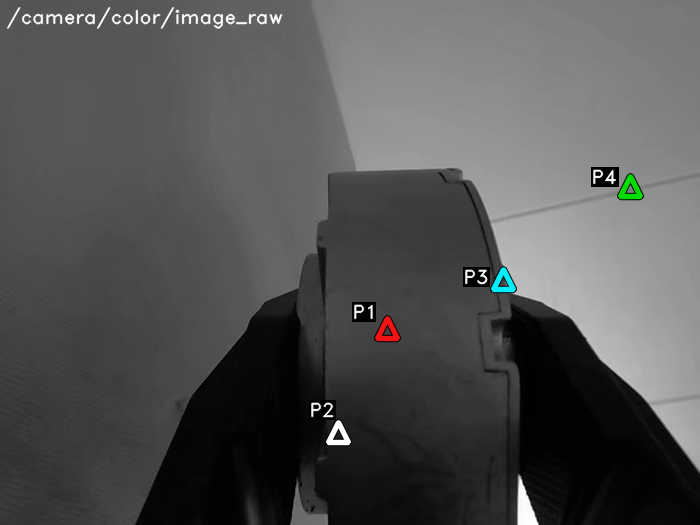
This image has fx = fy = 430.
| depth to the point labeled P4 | 0.61 m |
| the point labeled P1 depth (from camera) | 0.07 m |
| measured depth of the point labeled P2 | 0.06 m |
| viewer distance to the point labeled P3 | 0.07 m |
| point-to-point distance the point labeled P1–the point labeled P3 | 0.02 m |
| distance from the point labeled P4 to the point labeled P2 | 0.70 m |
